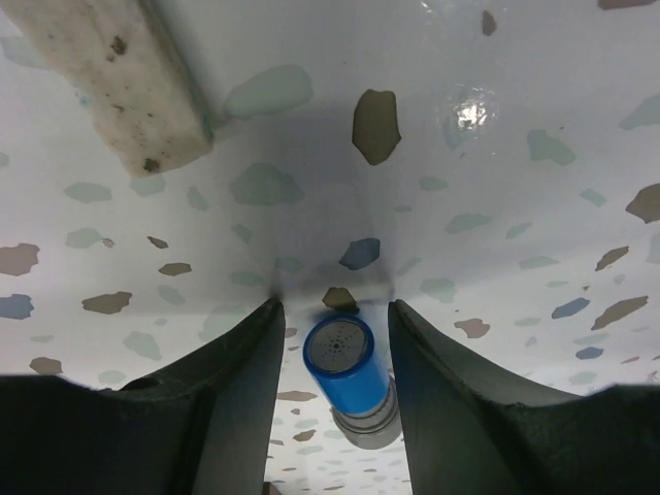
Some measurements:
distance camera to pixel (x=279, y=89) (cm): 9.1
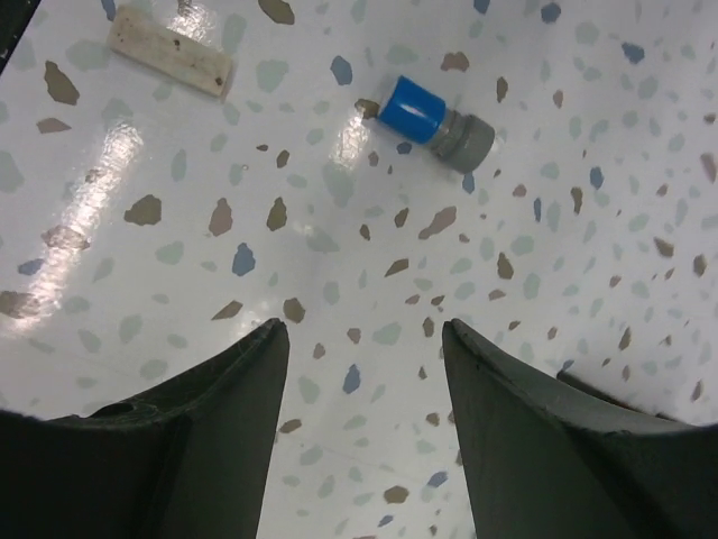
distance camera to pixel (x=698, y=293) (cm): 36.7
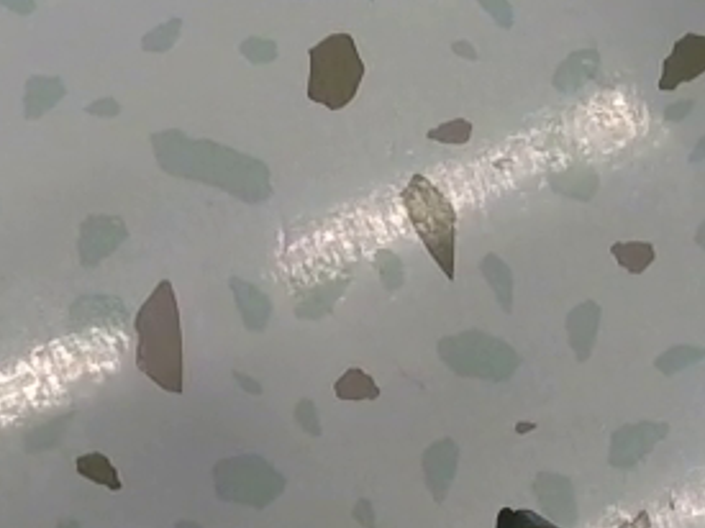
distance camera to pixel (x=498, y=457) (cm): 25.3
